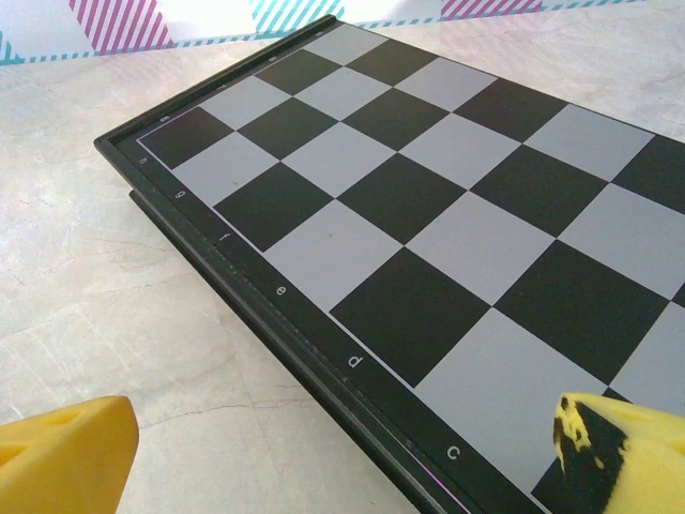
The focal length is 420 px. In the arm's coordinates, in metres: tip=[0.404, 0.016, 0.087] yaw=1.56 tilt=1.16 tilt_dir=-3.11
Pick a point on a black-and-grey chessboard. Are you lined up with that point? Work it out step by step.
Black-and-grey chessboard: pixel (428, 193)
Spot straight below the gripper: (365, 489)
Error right in the image ≈ 0.034 m
Error up in the image ≈ 0.103 m
Image right, in the arm's axes = (cos(yaw), sin(yaw)) = (cos(1.56), sin(1.56)) = (0.011, 1.000)
Image up, in the arm's axes = (-sin(yaw), cos(yaw)) = (-1.000, 0.011)
Move = error right × image right + error up × image up = 0.034 × (0.011, 1.000) + 0.103 × (-1.000, 0.011) = (-0.103, 0.035) m
New position = tip + move = (0.404, 0.016) + (-0.103, 0.035) = (0.301, 0.051) m
Distance to move = √((-0.103)² + 0.035²) = 0.109 m
Lined up (within 0.02 m)? 0.109 ≥ 0.02, so no
